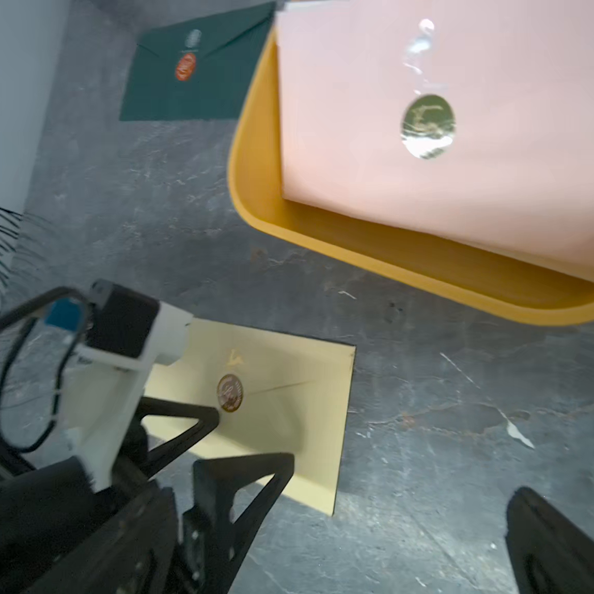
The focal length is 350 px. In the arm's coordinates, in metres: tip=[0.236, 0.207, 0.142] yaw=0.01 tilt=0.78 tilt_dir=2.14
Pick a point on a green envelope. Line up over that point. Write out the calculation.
Green envelope: at (196, 59)
Spot straight below the gripper: (446, 434)
Error right in the picture ≈ -0.248 m
Error up in the picture ≈ 0.348 m
Picture right, in the arm's axes = (cos(yaw), sin(yaw)) = (cos(0.01), sin(0.01)) = (1.000, 0.010)
Picture up, in the arm's axes = (-sin(yaw), cos(yaw)) = (-0.010, 1.000)
Move = error right * picture right + error up * picture up = -0.248 * (1.000, 0.010) + 0.348 * (-0.010, 1.000) = (-0.251, 0.346) m
New position = tip + move = (0.236, 0.207) + (-0.251, 0.346) = (-0.015, 0.553) m
Length of the move = sqrt((-0.251)^2 + 0.346^2) = 0.427 m
Lined up before moving (within 0.02 m)? 0.427 >= 0.02, so no
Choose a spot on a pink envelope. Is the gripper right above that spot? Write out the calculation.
Pink envelope: at (574, 84)
Spot straight below the gripper: (446, 434)
Error right in the picture ≈ 0.075 m
Error up in the picture ≈ 0.150 m
Picture right, in the arm's axes = (cos(yaw), sin(yaw)) = (cos(0.01), sin(0.01)) = (1.000, 0.010)
Picture up, in the arm's axes = (-sin(yaw), cos(yaw)) = (-0.010, 1.000)
Move = error right * picture right + error up * picture up = 0.075 * (1.000, 0.010) + 0.150 * (-0.010, 1.000) = (0.073, 0.151) m
New position = tip + move = (0.236, 0.207) + (0.073, 0.151) = (0.309, 0.358) m
Length of the move = sqrt(0.073^2 + 0.151^2) = 0.168 m
Lined up (within 0.02 m)? 0.168 >= 0.02, so no
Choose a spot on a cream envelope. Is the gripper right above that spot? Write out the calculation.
Cream envelope: at (292, 373)
Spot straight below the gripper: (446, 434)
Error right in the picture ≈ -0.114 m
Error up in the picture ≈ 0.034 m
Picture right, in the arm's axes = (cos(yaw), sin(yaw)) = (cos(0.01), sin(0.01)) = (1.000, 0.010)
Picture up, in the arm's axes = (-sin(yaw), cos(yaw)) = (-0.010, 1.000)
Move = error right * picture right + error up * picture up = -0.114 * (1.000, 0.010) + 0.034 * (-0.010, 1.000) = (-0.114, 0.033) m
New position = tip + move = (0.236, 0.207) + (-0.114, 0.033) = (0.122, 0.240) m
Length of the move = sqrt((-0.114)^2 + 0.033^2) = 0.119 m
Lined up (within 0.02 m)? 0.119 >= 0.02, so no
